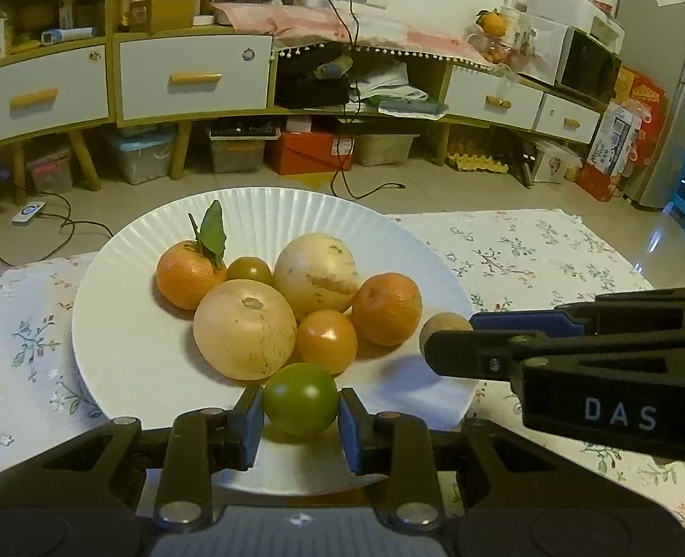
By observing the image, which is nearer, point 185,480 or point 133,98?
point 185,480

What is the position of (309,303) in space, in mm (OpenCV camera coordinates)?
(-17, 13, 208)

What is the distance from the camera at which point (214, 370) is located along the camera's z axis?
0.19 meters

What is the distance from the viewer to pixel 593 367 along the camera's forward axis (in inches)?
3.14

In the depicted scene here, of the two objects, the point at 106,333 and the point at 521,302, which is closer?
the point at 106,333

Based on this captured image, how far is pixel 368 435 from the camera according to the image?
0.338 ft

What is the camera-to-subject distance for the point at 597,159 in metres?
1.54

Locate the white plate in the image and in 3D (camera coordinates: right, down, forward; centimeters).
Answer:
[113, 279], at (-12.1, -0.1, 18.8)

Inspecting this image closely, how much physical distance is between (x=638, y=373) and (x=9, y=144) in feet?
3.74

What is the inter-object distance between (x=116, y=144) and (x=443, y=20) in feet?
3.88

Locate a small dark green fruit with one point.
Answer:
(249, 270)

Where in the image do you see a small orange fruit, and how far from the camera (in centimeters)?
(327,340), 19.0 centimeters

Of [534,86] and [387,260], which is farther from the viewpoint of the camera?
[534,86]

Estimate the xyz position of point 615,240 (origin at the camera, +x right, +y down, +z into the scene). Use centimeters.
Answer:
(107.4, -16.3, 130.4)

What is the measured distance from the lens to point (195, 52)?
77.5cm

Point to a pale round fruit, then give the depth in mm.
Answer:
[245,331], 175 mm

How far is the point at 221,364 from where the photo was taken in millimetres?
177

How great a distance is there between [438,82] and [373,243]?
1.05 metres

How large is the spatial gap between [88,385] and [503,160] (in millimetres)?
1629

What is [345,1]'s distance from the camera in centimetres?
102.2

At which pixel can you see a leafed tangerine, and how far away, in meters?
[188,274], 0.193 meters

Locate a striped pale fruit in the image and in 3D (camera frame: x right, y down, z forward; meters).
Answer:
(315, 274), at (-0.014, -0.002, 0.207)

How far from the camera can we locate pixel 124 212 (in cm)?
84.7
